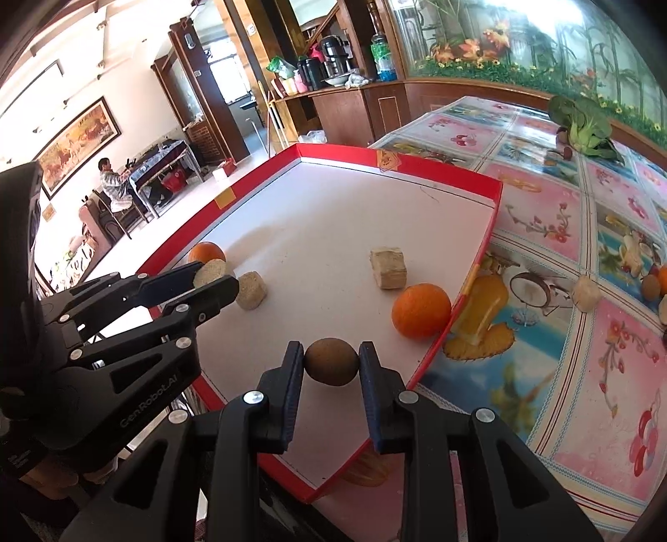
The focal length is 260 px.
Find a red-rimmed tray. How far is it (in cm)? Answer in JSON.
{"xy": [400, 169], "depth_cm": 23.8}
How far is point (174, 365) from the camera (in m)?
0.080
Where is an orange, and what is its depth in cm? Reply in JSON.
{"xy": [206, 253], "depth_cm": 19.0}
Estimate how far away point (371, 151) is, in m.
0.248
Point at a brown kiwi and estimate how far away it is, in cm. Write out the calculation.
Location: (332, 361)
Edges: (331, 337), (331, 386)
Apparent span = 386 - 337 = 49 px
True span: about 2.3 cm
Distance = focal length * true span / apparent span = 260 * 2.3 / 49 = 12.2 cm
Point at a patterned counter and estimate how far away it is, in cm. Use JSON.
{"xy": [542, 217], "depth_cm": 17.2}
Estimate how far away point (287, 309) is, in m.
0.169
